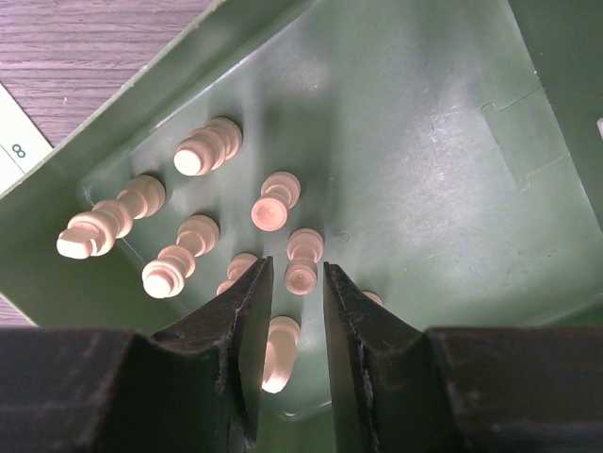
<question>From where this photo was taken, how far away is the spot at x=388, y=173?</question>
<answer>About 15.4 centimetres from the camera.</answer>
<question>Please give distance of the spot at x=388, y=173 from the spot at x=117, y=141.</question>
<answer>approx 11.0 centimetres</answer>
<question>Is it the case that the spot at x=257, y=76 is closer to the camera than the spot at x=586, y=65? (Y/N)</question>
<answer>N</answer>
<question>Report the depth value at the spot at x=470, y=226.</question>
<answer>It's 16.0 centimetres away.</answer>
